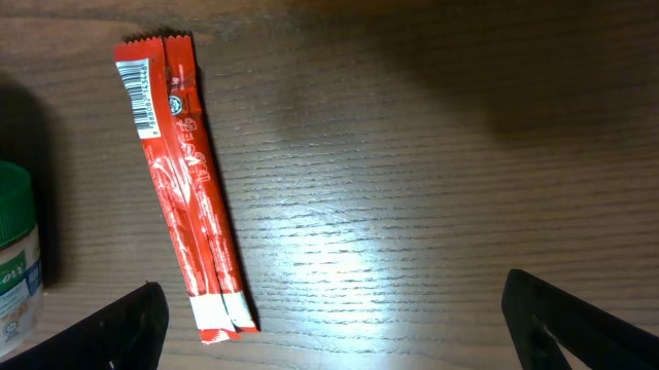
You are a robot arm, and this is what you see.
State the lateral offset of the green cap with respect to the gripper tips. Measure in centimetres. Probably 14.2 cm to the left.
State the lateral offset of the jar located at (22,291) with respect to the gripper tips. Measure in centimetres. Probably 14.6 cm to the left.
Give the along-axis distance from the fingertip plane to the green cap. Measure in centimetres. Roughly 6.1 cm.
tcp to the jar along the approach axis, how far
Measure in centimetres. The jar is 5.0 cm ahead.
